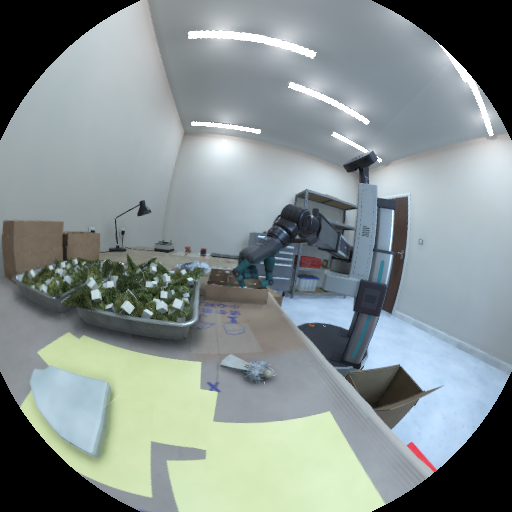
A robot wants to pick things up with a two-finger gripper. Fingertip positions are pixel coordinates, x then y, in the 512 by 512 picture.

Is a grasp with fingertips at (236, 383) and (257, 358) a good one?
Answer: Yes

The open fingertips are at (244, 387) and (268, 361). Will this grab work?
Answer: Yes

